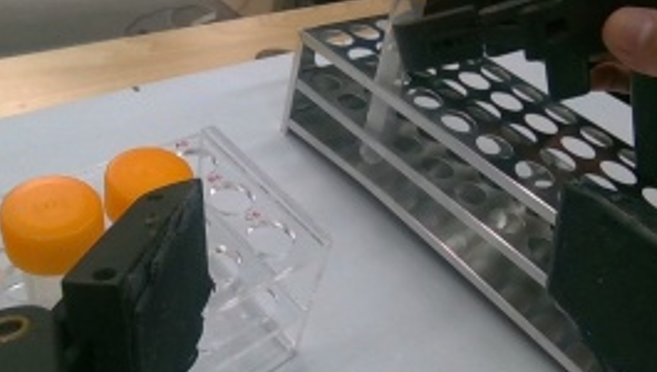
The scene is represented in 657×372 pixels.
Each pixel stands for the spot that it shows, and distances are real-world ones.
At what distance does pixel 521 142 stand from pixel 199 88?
22.3cm

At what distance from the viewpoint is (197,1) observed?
6.906 ft

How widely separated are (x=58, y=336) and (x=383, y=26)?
12.38 inches

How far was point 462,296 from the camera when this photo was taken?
28.4 centimetres

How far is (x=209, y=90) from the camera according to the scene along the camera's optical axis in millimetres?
382

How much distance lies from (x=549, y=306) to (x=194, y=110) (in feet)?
0.807

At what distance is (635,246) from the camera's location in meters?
0.079

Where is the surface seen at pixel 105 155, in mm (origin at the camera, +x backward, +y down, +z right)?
(-309, -18, -129)

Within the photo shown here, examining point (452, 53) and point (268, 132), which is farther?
point (268, 132)

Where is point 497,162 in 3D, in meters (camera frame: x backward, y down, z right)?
(-0.252, -0.011, 0.078)

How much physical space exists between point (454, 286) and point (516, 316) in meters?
0.037

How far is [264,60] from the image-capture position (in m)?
0.433

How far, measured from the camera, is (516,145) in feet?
0.875

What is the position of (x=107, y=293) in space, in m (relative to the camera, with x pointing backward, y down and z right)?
(-0.064, 0.013, -0.027)

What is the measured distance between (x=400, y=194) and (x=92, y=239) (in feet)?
0.695

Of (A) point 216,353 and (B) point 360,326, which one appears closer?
(A) point 216,353

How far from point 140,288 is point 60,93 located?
1.187 feet

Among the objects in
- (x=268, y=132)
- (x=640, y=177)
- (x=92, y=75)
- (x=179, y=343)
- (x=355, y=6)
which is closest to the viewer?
(x=179, y=343)

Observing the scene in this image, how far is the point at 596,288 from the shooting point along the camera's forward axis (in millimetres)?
88

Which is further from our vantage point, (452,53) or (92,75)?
(92,75)

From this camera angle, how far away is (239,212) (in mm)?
198

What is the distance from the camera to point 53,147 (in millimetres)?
304

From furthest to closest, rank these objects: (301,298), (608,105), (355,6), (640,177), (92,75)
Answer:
1. (355,6)
2. (608,105)
3. (92,75)
4. (640,177)
5. (301,298)
